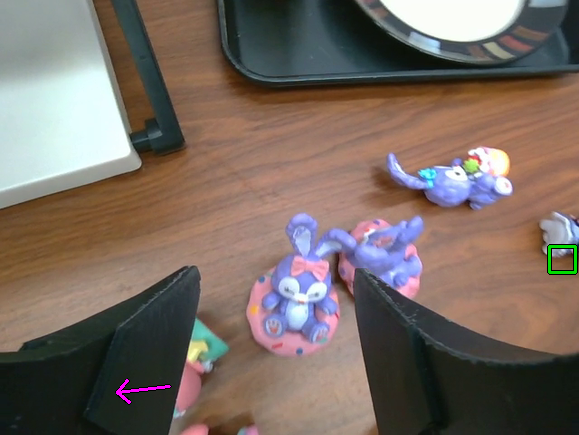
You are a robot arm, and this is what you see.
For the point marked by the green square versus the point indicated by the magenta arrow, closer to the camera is the point indicated by the magenta arrow.
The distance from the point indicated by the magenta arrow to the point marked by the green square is 0.330 m.
